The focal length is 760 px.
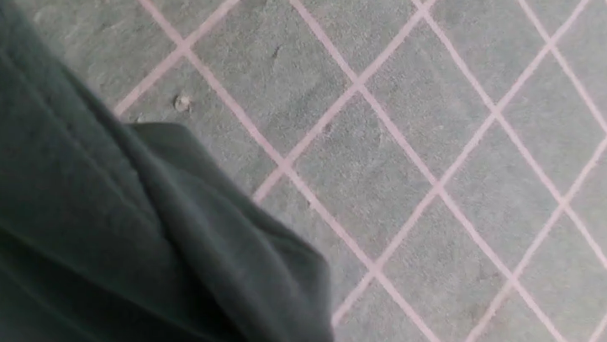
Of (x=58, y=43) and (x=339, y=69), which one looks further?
(x=339, y=69)

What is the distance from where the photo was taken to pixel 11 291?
6.48 inches

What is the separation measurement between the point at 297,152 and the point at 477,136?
0.075m

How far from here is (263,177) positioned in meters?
0.228

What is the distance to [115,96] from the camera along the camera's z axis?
8.15 inches

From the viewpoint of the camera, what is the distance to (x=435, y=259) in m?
0.260

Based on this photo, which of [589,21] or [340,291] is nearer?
[340,291]

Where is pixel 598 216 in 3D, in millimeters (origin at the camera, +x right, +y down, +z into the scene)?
(116, 18, 302)

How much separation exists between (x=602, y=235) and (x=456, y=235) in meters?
0.075

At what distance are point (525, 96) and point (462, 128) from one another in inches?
1.29

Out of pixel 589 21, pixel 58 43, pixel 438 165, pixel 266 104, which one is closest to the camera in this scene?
pixel 58 43

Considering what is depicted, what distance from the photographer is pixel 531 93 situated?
28.7cm

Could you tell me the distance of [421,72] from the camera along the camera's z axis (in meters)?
0.261

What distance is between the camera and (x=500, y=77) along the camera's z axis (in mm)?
280

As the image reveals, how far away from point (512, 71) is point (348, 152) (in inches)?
3.11

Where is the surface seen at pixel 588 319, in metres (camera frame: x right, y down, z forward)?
(0.110, 0.058, 0.296)

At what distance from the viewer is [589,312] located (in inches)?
11.69

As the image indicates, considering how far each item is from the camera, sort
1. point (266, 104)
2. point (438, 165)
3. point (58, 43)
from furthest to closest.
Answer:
point (438, 165) > point (266, 104) > point (58, 43)

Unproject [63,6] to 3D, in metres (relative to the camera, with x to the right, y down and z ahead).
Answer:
(-0.063, -0.043, 0.201)

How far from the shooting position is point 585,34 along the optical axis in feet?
0.996

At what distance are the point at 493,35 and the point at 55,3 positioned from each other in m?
0.154

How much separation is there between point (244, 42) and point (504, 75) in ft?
0.344

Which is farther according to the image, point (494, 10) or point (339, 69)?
point (494, 10)
